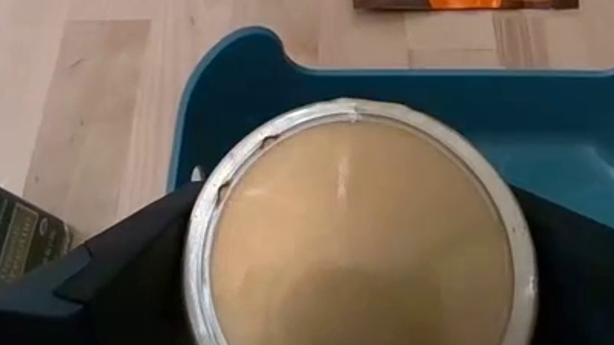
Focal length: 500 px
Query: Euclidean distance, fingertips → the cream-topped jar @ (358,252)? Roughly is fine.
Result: 3 cm.
